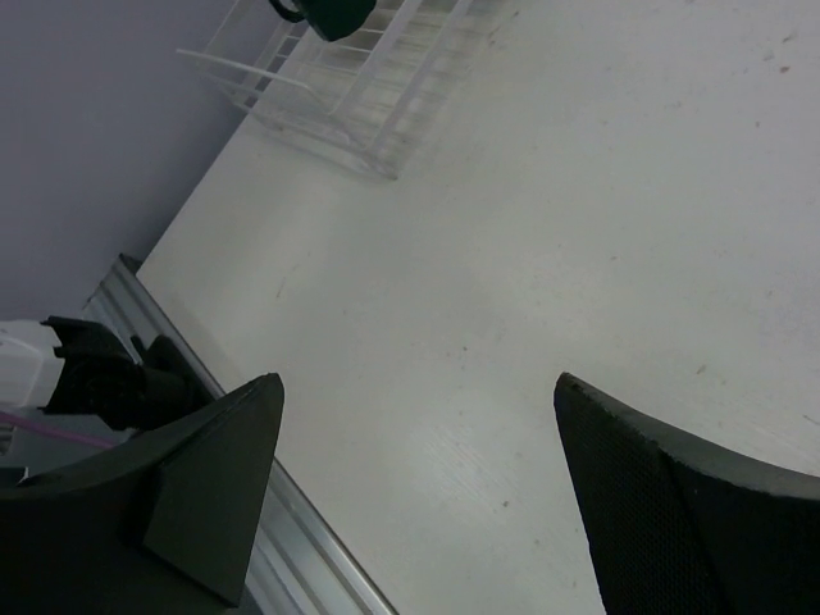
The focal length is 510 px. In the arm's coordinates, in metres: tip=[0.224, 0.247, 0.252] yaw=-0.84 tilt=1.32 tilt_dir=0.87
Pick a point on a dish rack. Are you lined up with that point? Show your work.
Dish rack: at (354, 99)
Spot straight below the gripper: (586, 464)
Error right in the image: about -0.135 m
Error up in the image: about 0.299 m
Image right, in the arm's axes = (cos(yaw), sin(yaw)) = (cos(-0.84), sin(-0.84)) = (0.667, -0.745)
Image up, in the arm's axes = (-sin(yaw), cos(yaw)) = (0.745, 0.667)
Move = error right * image right + error up * image up = -0.135 * (0.667, -0.745) + 0.299 * (0.745, 0.667) = (0.133, 0.300) m
Target = tip + move = (0.224, 0.247) + (0.133, 0.300) = (0.357, 0.547) m
Length of the move = sqrt(0.133^2 + 0.300^2) = 0.328 m
Lined up (within 0.02 m)? 0.328 >= 0.02, so no
